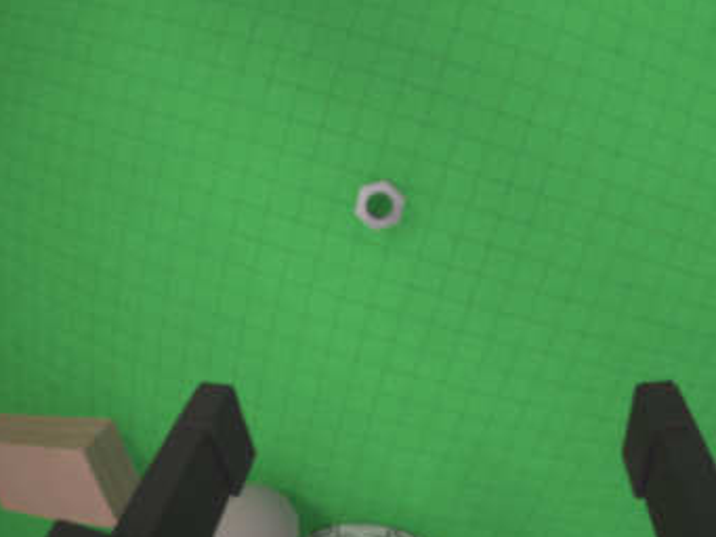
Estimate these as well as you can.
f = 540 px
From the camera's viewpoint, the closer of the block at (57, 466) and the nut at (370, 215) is the nut.
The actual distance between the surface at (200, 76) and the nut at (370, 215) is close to 8.6 cm.
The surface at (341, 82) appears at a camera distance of 19.1 cm.
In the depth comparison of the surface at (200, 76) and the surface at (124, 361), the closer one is the surface at (200, 76).
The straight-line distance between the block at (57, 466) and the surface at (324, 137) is 19.9 cm.
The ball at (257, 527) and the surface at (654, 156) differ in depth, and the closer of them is the surface at (654, 156).
